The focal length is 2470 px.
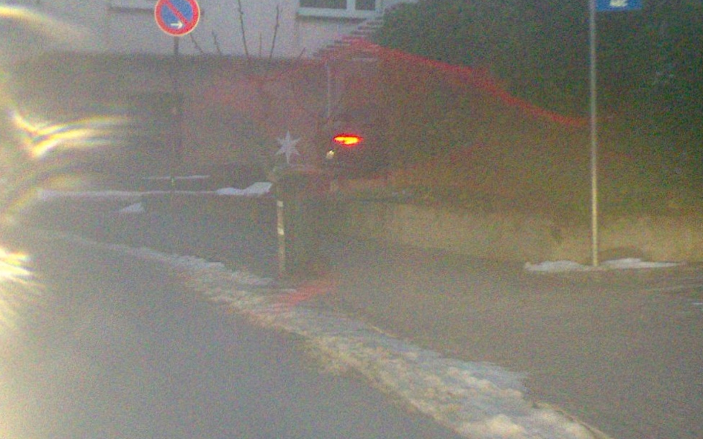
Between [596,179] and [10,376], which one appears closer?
[10,376]

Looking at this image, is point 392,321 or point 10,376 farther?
point 392,321

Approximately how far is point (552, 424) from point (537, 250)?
34.0 feet

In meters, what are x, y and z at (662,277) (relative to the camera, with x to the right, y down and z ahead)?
(2.64, 0.49, 21.01)

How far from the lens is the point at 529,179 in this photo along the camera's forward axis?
21962 mm

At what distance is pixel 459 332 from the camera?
16.1m

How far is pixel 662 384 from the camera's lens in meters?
13.0

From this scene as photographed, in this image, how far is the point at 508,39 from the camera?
21.8 metres

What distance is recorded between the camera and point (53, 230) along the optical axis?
98.4 feet

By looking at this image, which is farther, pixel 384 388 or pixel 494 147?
pixel 494 147

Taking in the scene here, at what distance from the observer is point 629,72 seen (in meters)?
20.9

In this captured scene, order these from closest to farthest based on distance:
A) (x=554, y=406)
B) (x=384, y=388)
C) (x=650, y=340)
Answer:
1. (x=554, y=406)
2. (x=384, y=388)
3. (x=650, y=340)

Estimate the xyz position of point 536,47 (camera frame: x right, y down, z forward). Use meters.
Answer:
(1.61, -1.49, 21.47)

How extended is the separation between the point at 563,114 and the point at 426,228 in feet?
13.3

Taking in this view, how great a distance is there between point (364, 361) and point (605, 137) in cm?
716

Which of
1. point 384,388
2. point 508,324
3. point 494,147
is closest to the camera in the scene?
point 384,388

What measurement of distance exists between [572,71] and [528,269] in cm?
191

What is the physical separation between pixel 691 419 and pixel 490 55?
10.9 meters

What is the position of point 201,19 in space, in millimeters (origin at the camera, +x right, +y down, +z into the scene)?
(-1964, -2599, 32261)

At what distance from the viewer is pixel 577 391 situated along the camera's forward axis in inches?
518

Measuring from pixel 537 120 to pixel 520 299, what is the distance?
3.47 m

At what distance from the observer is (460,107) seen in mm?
23549

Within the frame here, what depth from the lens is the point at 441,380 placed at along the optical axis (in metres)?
13.5
